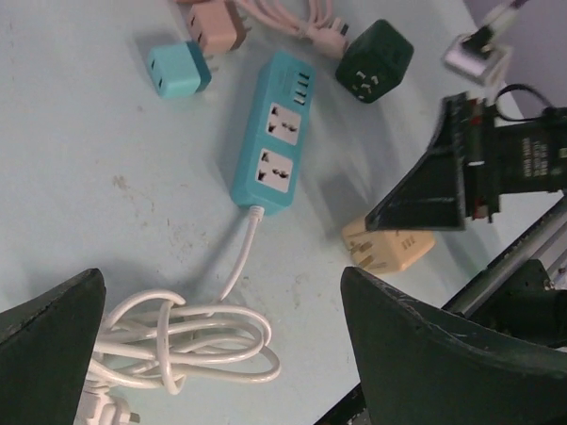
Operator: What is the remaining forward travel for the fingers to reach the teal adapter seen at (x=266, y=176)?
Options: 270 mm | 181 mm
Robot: 181 mm
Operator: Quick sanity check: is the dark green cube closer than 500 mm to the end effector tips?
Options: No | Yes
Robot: Yes
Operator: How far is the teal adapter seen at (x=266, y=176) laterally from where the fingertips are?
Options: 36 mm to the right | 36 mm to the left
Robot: 36 mm to the right
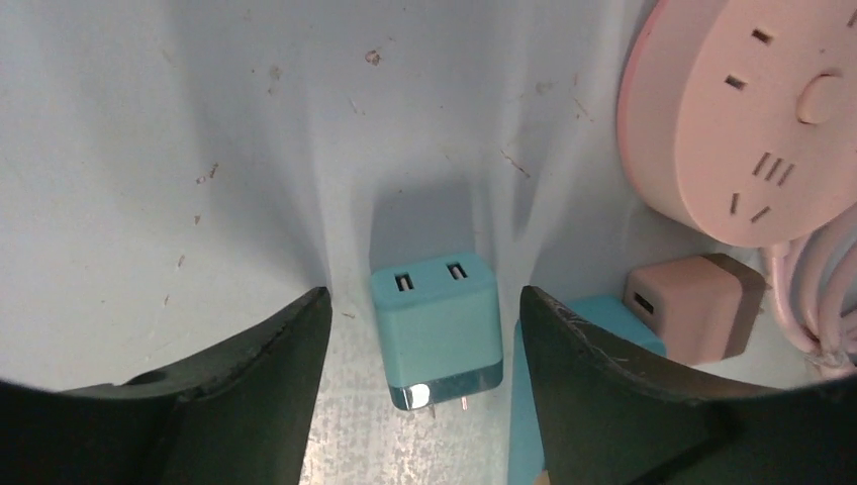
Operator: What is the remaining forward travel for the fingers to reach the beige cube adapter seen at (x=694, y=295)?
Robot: 8 mm.
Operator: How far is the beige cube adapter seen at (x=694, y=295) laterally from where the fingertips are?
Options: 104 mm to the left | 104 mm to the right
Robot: 104 mm to the right
